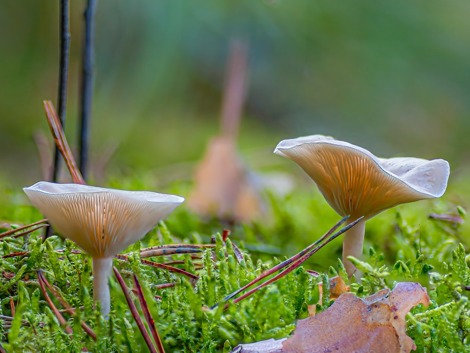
Prompt: camera to the brown pine needle at [66, 306] distance pls
Reply in plain English.
Response: Along the camera's viewing axis, the brown pine needle at [66, 306] is 14.4 centimeters out.

Prompt: Distance of the mushroom stem at [102, 284] from camera < 30 centimeters? Reply YES or NO.
Response: YES

Prompt: Report the depth value at the mushroom at [363, 181]. Reply in plain English.
Response: The distance from the camera to the mushroom at [363, 181] is 14.3 centimeters.

Prompt: Can you tell how far the point at [403, 290] is from the camera? Reply in plain English.
Response: The point at [403, 290] has a depth from the camera of 13.5 centimeters.

Prompt: How far is the point at [424, 176] from where the picture was taken? Reply in plain English.
Response: The distance from the camera to the point at [424, 176] is 14.3 centimeters.

Prompt: What distance separates the point at [112, 202] from the camera? Reply in plain English.
Response: The distance between the lens and the point at [112, 202] is 12.8 centimeters.

Prompt: For this image, determine the depth of the point at [232, 286]. Reply in plain English.
Response: The estimated depth of the point at [232, 286] from the camera is 14.3 centimeters.

Prompt: What is the distance between the mushroom at [363, 181] and the brown pine needle at [66, 306], measured point to point? Reply in plain English.
Response: The segment joining the mushroom at [363, 181] and the brown pine needle at [66, 306] has a length of 7.7 centimeters.

